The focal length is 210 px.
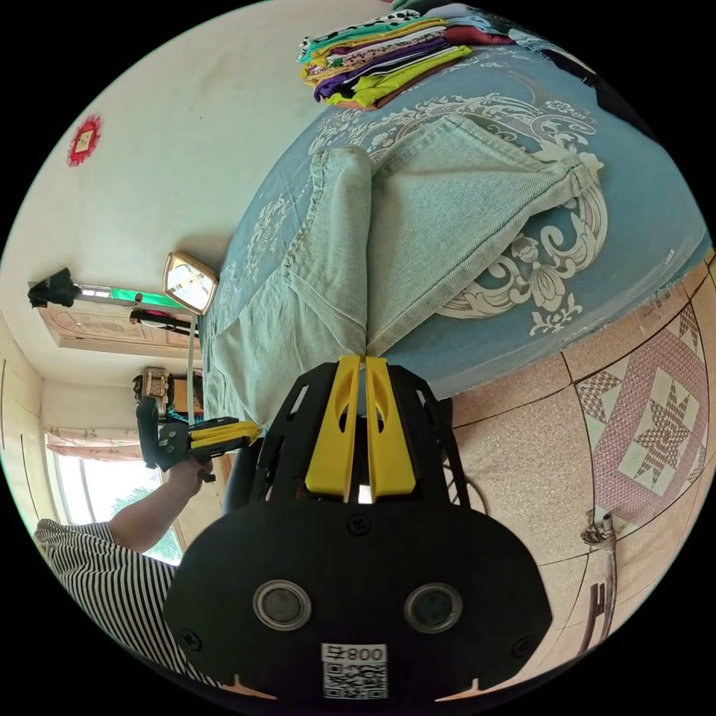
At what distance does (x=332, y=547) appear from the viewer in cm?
3.9

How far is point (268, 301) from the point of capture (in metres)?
0.38

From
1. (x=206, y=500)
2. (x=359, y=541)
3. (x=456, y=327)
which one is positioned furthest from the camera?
(x=206, y=500)

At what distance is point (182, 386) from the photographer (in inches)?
81.35

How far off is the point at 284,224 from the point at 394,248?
1.351ft

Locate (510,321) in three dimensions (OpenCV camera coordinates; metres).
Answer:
(0.130, -0.037, 0.154)

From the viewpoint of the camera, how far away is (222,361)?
523 millimetres

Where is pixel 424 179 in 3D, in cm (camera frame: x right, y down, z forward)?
(6.6, -19.5, 16.4)

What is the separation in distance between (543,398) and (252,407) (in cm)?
83.7

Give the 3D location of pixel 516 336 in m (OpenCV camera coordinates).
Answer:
(0.145, -0.026, 0.164)

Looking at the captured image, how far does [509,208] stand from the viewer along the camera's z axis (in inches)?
3.94

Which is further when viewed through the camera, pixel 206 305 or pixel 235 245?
pixel 206 305

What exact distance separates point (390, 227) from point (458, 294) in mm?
108

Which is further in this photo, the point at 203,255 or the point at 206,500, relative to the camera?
the point at 206,500

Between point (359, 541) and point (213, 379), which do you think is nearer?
point (359, 541)

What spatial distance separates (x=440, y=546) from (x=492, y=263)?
182 millimetres

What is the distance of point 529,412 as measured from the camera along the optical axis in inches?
21.78

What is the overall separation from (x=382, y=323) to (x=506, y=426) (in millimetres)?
673

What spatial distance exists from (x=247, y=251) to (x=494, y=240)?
81.4 cm

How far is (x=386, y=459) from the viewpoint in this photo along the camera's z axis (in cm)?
6.8

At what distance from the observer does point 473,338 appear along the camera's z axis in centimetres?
17.5

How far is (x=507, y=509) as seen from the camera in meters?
0.55

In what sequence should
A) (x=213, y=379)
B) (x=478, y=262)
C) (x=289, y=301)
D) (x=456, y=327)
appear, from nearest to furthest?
(x=478, y=262) < (x=456, y=327) < (x=289, y=301) < (x=213, y=379)
